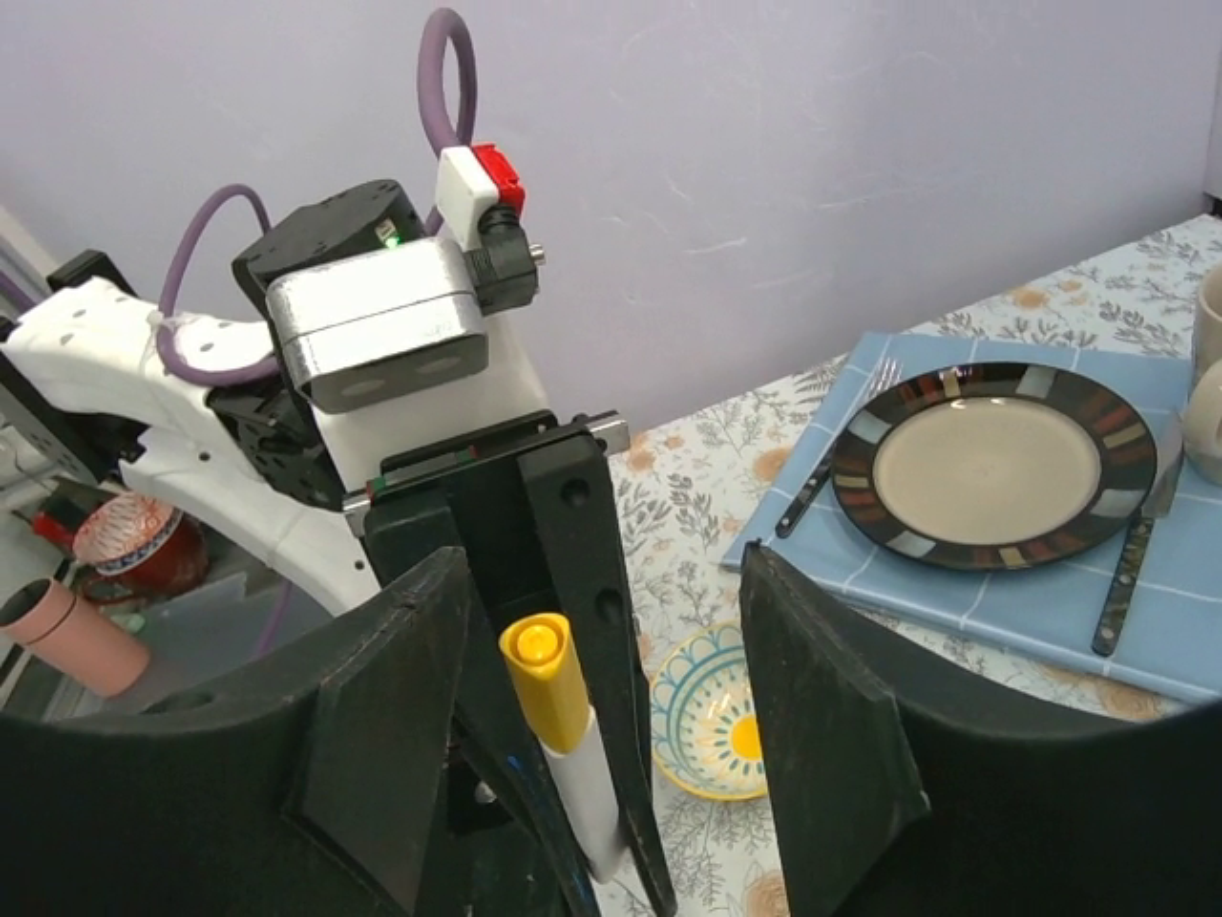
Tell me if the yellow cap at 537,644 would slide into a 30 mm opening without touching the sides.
Yes.
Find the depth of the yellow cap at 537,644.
Roughly 127 mm.
